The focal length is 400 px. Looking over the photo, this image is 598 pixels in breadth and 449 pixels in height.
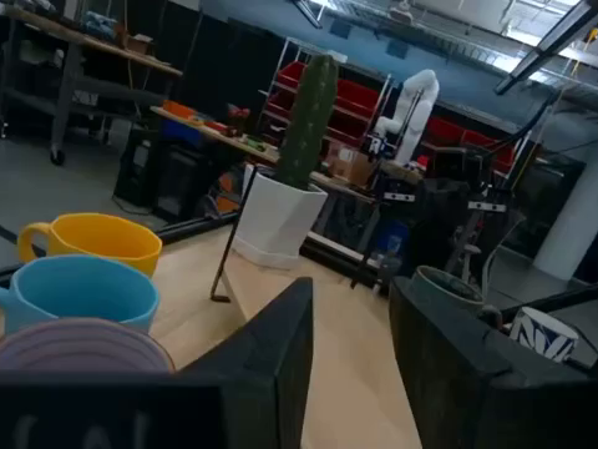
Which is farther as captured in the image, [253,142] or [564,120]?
[564,120]

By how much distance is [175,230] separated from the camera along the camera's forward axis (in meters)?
0.642

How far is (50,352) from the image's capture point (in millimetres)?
207

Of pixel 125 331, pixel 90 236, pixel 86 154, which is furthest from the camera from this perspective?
pixel 86 154

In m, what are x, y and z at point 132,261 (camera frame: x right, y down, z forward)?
(-0.134, 0.030, 0.331)

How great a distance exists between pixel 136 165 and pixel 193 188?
0.568 m

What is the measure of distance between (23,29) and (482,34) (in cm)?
475.5

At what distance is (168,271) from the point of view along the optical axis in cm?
53.8

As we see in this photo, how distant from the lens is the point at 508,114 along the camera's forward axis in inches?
191.55

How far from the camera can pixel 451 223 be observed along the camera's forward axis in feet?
1.799

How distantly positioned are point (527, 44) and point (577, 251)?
8.241ft

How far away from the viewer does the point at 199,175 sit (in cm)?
321.3

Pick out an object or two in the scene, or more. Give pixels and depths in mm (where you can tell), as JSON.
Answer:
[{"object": "orange mug", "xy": [94, 243]}, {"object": "blue mug", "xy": [82, 299], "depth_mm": 298}]

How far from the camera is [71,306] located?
0.961 feet

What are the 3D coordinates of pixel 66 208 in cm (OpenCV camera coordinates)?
(-158.5, -10.6, 282.9)

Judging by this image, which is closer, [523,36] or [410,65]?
[523,36]

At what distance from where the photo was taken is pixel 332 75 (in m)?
0.671

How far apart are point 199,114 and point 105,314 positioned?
12.170ft
